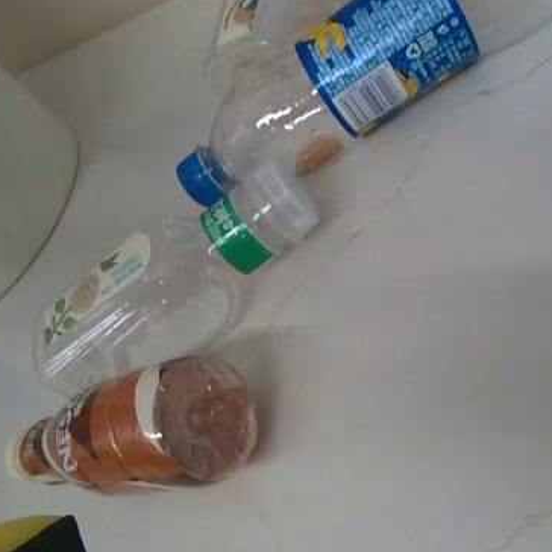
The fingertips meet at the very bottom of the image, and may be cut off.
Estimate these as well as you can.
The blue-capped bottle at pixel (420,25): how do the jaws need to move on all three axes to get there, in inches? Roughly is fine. 1 to the right; 3 up; 10 forward
